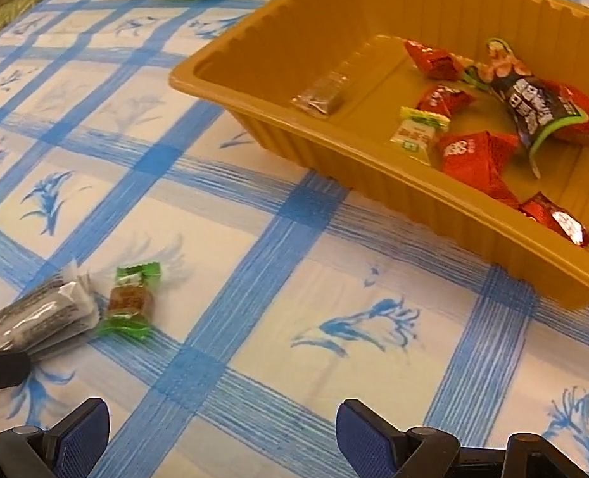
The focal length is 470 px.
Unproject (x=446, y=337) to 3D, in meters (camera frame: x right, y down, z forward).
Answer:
(0.070, 0.042, 0.204)

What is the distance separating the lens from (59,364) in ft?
0.724

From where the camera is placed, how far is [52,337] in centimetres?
21.2

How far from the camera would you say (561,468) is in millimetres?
72

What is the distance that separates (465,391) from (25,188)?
1.067 ft

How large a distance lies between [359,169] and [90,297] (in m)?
0.149

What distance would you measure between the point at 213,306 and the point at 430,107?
0.176 m

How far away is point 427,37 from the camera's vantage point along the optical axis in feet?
1.099

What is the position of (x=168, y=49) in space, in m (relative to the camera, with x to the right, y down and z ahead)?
(-0.110, -0.178, 0.406)

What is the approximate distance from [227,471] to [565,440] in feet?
0.479

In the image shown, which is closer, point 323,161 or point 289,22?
point 323,161

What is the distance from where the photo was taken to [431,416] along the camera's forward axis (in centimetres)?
18.2

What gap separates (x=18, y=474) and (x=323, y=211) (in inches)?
8.40

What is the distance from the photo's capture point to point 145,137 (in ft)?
1.077

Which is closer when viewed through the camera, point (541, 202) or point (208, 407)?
point (208, 407)

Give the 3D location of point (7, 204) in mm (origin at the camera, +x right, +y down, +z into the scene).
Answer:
(-214, -31, 312)

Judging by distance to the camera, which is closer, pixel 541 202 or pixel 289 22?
pixel 541 202

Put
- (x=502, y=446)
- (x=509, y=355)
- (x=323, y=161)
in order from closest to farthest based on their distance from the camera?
(x=502, y=446) < (x=509, y=355) < (x=323, y=161)

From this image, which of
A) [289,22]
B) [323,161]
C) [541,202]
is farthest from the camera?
[289,22]

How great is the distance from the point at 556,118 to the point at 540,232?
105 mm

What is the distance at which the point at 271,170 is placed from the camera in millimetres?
286

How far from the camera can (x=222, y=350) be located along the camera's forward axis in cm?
21.5

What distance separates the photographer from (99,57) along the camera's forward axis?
0.431 meters
